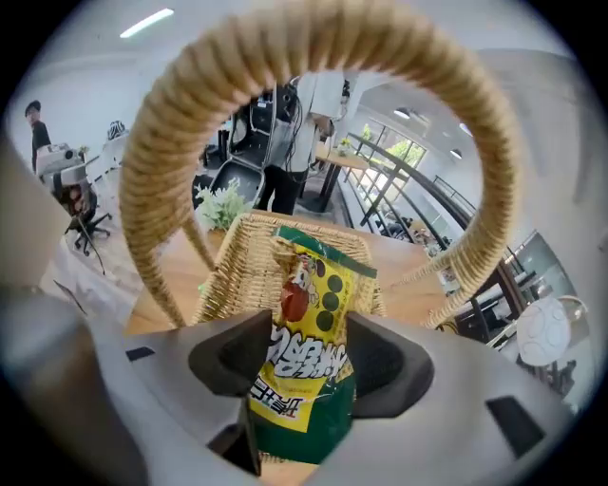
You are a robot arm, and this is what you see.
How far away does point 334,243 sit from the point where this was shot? 16.5 cm
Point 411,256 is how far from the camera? 53.1 cm
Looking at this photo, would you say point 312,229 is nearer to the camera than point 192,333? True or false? false
